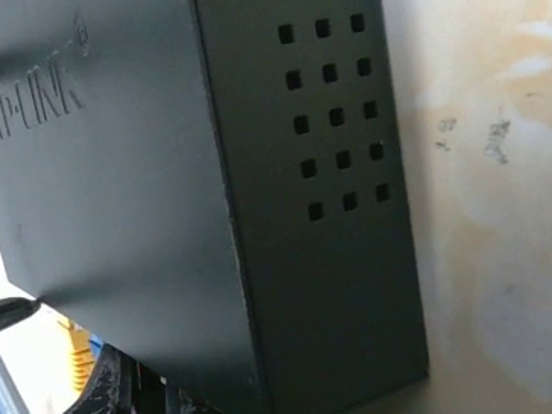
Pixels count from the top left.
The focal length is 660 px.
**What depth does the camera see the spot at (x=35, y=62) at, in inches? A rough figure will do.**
About 5 in.

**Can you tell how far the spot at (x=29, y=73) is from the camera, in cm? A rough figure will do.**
Estimated at 12 cm.

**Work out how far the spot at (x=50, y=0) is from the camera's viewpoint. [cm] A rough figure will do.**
Its depth is about 10 cm.

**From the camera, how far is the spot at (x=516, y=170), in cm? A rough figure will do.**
7 cm from the camera.

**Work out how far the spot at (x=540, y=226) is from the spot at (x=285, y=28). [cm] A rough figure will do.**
3 cm or so.

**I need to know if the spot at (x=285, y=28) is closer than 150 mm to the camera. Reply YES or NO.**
YES

